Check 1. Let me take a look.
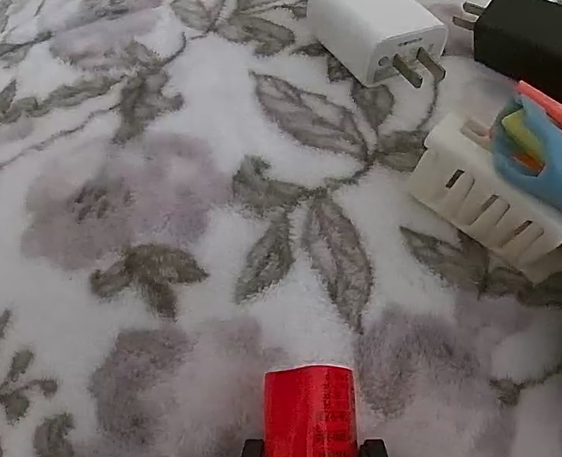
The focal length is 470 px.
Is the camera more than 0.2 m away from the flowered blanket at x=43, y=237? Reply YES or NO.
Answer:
NO
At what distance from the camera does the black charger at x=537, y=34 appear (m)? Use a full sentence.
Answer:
In camera coordinates, the black charger at x=537, y=34 has a depth of 0.166 m.
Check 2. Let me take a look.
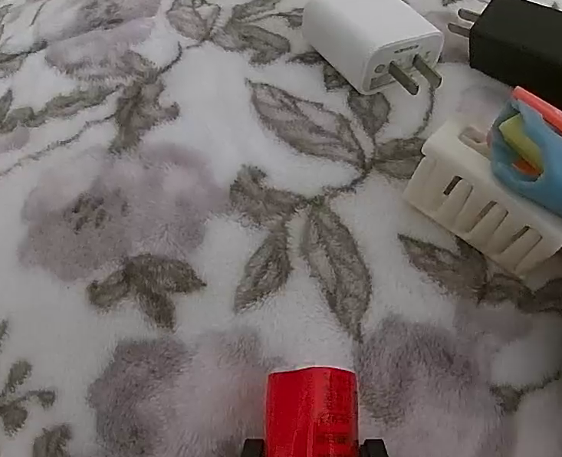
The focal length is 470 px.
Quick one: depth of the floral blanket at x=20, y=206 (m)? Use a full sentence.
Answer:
In camera coordinates, the floral blanket at x=20, y=206 has a depth of 0.157 m.
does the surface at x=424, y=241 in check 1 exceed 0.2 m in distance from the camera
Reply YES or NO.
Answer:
NO
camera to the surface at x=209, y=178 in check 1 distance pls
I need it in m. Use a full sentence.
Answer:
The surface at x=209, y=178 in check 1 has a depth from the camera of 0.158 m.
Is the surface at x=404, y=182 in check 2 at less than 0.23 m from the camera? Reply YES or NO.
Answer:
YES
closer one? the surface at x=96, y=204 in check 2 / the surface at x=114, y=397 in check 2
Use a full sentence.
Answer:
Of the surface at x=96, y=204 in check 2 and the surface at x=114, y=397 in check 2, nearest the camera position is the surface at x=114, y=397 in check 2.
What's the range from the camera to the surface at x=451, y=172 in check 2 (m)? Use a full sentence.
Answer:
The range from the camera to the surface at x=451, y=172 in check 2 is 0.132 m.
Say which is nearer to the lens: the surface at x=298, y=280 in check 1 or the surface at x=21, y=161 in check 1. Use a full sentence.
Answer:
For the surface at x=298, y=280 in check 1 versus the surface at x=21, y=161 in check 1, closer to the camera is the surface at x=298, y=280 in check 1.
